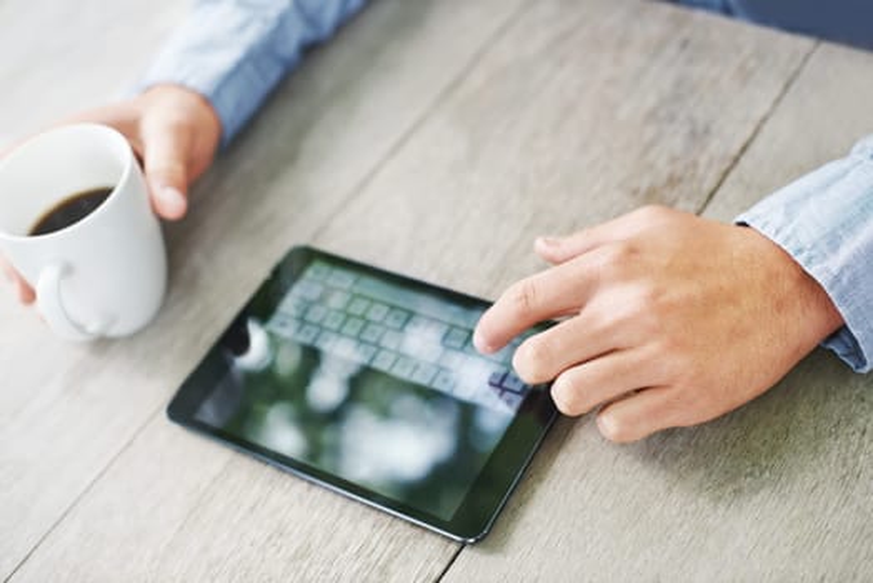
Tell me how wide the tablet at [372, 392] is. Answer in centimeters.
approximately 12.3 centimeters
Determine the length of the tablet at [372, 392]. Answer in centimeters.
approximately 18.5 centimeters
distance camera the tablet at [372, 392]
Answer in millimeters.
approximately 748 millimeters
